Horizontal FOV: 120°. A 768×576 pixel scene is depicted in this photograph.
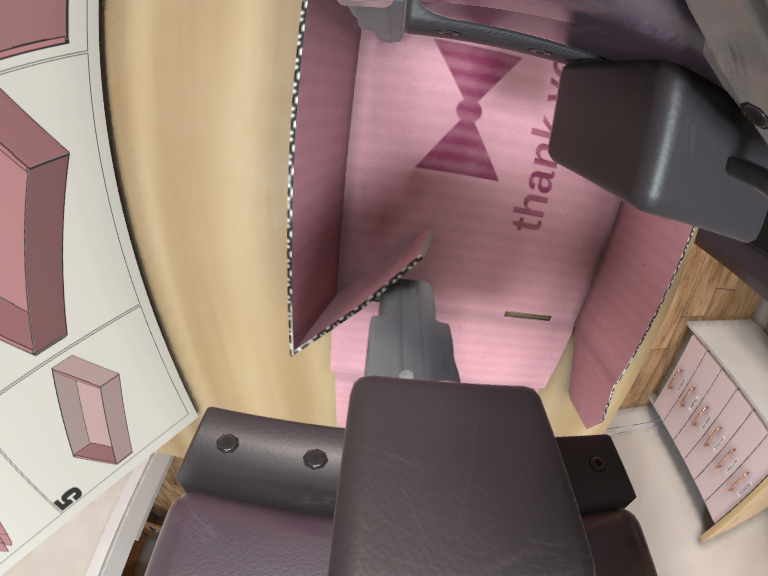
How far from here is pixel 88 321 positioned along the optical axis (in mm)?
161

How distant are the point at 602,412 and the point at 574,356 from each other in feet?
0.139

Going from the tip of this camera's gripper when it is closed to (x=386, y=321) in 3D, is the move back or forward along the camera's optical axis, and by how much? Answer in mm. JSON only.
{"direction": "back", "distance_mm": 36}

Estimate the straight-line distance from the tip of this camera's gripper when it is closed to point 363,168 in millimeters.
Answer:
64

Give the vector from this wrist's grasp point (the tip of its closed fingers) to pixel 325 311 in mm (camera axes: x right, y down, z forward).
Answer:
(-37, 3, 16)

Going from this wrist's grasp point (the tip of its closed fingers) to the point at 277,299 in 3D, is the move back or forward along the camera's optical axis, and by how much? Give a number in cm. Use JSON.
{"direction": "forward", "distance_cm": 4.1}

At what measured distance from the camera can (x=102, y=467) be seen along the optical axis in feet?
0.580

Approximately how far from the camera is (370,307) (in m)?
0.197

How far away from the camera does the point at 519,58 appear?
13.0cm

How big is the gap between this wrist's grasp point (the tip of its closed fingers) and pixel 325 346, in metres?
0.076

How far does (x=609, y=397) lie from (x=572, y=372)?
0.167ft

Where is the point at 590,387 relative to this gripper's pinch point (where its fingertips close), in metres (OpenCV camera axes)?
(0.115, 0.051, 0.032)

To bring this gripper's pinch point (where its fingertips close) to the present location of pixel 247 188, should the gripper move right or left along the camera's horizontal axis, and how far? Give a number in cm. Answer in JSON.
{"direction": "left", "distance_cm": 7.5}

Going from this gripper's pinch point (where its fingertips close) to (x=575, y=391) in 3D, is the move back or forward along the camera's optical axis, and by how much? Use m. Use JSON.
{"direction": "forward", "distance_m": 0.058}

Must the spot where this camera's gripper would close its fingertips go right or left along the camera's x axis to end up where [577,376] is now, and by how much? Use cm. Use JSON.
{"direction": "right", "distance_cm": 11.6}

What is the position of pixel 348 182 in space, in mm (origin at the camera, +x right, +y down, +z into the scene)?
(-16, -48, 163)

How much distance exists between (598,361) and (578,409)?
0.202 feet

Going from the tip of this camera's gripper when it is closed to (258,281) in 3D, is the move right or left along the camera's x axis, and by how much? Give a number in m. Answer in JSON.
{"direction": "left", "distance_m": 0.077}

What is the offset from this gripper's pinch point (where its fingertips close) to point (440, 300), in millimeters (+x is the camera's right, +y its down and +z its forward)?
(22, -1, 35)

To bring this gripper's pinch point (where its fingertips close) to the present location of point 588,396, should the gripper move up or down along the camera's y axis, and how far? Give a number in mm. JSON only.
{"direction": "down", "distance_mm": 59}
